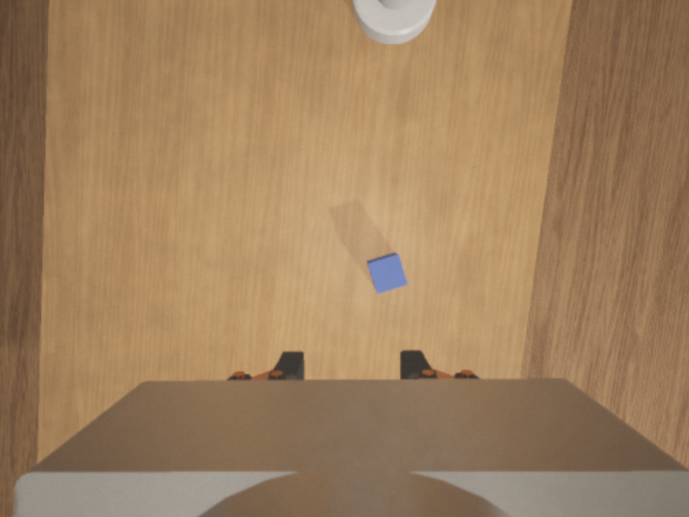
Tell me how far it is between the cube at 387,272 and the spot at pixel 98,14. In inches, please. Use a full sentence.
The actual distance between the cube at 387,272 and the spot at pixel 98,14 is close to 17.2 in.
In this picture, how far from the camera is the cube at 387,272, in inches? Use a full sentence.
The cube at 387,272 lies at roughly 14.1 in from the camera.
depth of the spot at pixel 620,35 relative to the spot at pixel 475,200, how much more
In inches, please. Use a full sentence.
The front-to-back separation from the spot at pixel 475,200 back to the spot at pixel 620,35 is 25.6 in.
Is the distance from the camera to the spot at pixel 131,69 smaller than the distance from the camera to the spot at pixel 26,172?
yep
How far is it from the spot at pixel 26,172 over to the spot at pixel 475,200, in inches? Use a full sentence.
From the spot at pixel 26,172 to the spot at pixel 475,200 it is 56.0 in.
